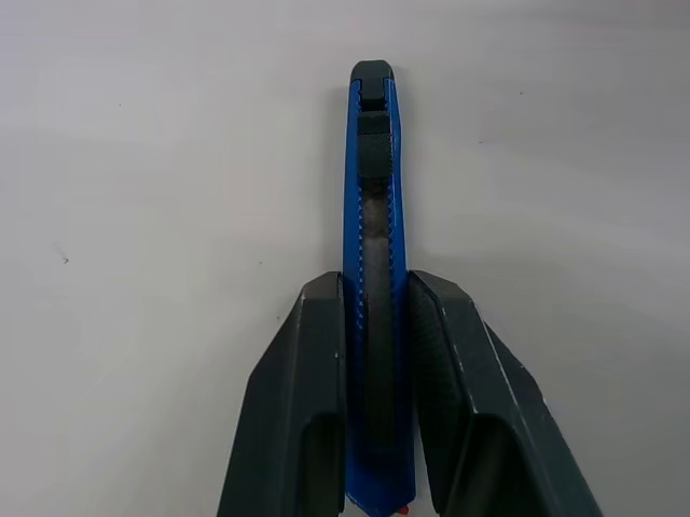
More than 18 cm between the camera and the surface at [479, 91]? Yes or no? no
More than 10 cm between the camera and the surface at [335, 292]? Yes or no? no
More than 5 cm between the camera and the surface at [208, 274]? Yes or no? yes
